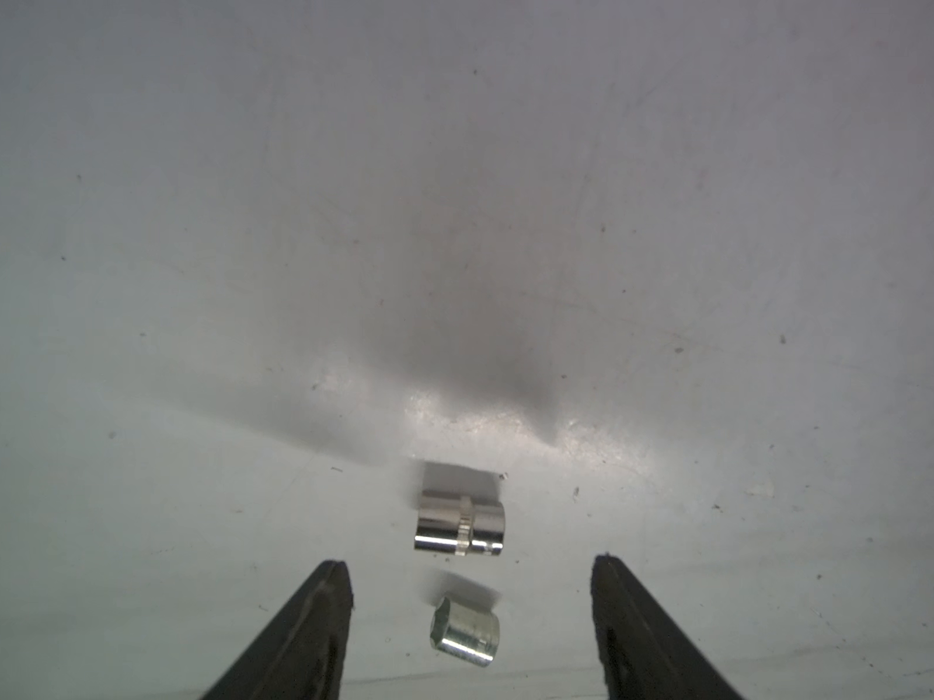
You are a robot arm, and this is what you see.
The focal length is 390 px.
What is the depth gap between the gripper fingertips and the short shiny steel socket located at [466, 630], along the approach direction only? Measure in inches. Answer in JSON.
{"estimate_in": 0.7}
